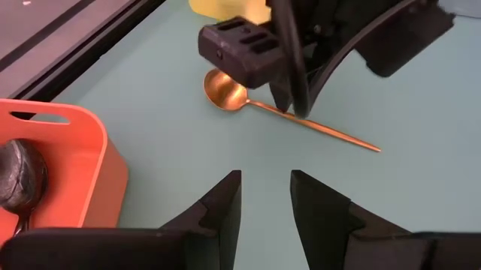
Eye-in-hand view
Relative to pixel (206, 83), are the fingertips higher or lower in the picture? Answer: In the picture, the fingertips appear lower than pixel (206, 83).
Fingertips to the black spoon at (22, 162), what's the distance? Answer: The black spoon at (22, 162) is 0.228 m away.
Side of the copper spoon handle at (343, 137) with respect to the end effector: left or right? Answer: Pretty sure it's right.
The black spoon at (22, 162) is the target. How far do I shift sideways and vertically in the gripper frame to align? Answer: To center the black spoon at (22, 162) on the tool axis, the gripper moves 0.204 m left and 0.038 m down.
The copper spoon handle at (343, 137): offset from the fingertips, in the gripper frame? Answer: Go 0.100 m right, 0.036 m down and 0.157 m forward.
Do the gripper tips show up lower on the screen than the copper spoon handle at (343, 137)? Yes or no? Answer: Yes.
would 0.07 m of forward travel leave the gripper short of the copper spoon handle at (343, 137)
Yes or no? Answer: Yes.
